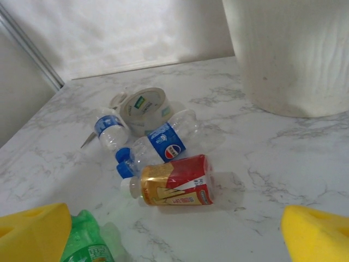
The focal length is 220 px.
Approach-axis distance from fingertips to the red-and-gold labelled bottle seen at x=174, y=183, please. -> The red-and-gold labelled bottle seen at x=174, y=183 is 0.148 meters ahead.
